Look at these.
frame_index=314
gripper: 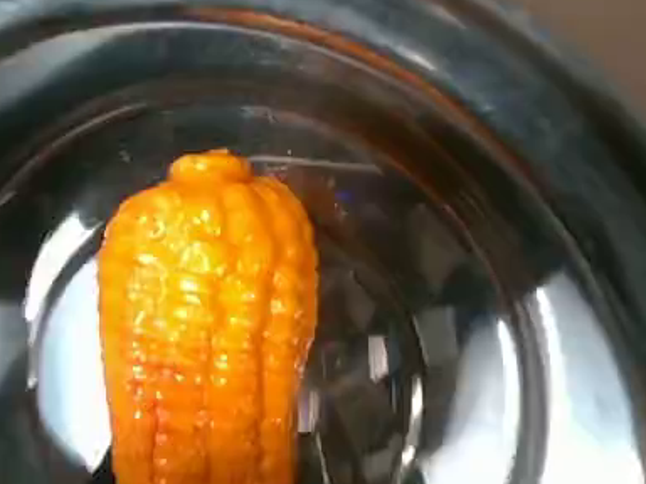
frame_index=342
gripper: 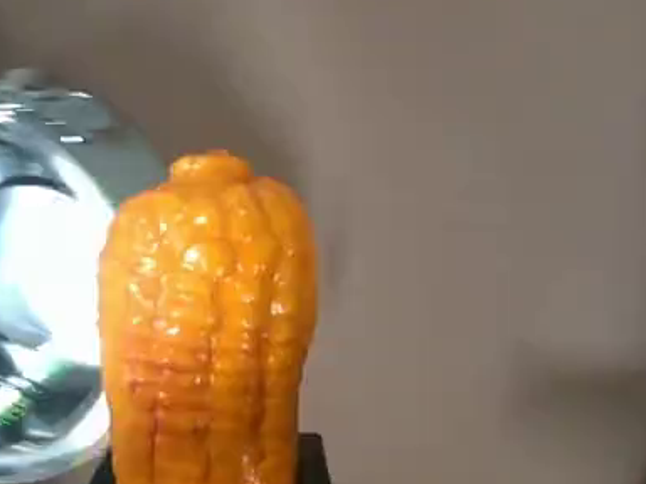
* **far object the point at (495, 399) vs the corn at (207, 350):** the point at (495, 399)
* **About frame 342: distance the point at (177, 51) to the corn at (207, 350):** 38.7 cm
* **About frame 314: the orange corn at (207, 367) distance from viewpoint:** 11.3 cm
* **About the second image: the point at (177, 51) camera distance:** 46.0 cm
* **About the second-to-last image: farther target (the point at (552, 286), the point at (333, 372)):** the point at (333, 372)
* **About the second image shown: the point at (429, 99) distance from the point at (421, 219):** 8.3 cm
